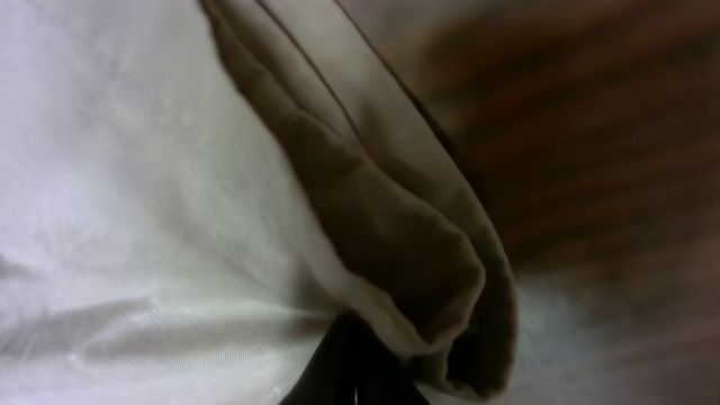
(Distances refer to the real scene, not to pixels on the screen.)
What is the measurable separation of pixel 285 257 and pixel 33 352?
12.1 cm

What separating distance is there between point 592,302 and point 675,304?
0.015 m

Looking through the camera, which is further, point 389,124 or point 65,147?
point 65,147

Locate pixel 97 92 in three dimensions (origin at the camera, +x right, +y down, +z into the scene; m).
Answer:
(-0.066, -0.027, 0.092)

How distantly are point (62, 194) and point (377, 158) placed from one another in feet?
0.317

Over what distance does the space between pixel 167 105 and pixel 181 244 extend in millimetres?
38

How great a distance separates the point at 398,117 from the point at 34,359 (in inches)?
6.48

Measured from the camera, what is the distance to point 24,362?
0.139 meters

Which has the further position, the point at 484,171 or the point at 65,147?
the point at 65,147

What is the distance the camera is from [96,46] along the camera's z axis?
0.288 ft

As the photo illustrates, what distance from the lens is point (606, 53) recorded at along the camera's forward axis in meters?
0.062

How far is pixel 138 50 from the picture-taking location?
0.086m

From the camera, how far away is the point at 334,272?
0.291 feet

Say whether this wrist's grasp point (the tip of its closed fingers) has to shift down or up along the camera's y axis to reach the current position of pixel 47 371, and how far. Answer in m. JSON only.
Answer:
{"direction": "down", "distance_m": 0.030}

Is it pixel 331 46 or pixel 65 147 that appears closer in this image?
pixel 331 46

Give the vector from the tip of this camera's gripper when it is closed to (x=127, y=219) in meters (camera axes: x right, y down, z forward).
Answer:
(-0.066, -0.029, 0.010)

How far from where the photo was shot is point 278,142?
0.083m

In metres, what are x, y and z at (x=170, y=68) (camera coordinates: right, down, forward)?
(-0.044, -0.031, 0.085)

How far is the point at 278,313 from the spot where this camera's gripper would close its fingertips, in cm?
2.2

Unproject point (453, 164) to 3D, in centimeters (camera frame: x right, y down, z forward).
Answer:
(1.9, -0.7, 7.3)

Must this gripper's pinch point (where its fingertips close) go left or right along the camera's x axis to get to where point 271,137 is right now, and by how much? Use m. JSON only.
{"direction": "left", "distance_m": 0.019}

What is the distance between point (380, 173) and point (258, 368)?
0.249 feet

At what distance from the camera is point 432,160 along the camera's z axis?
0.074m

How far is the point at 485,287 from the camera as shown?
0.080 meters

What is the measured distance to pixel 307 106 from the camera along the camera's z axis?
0.259ft
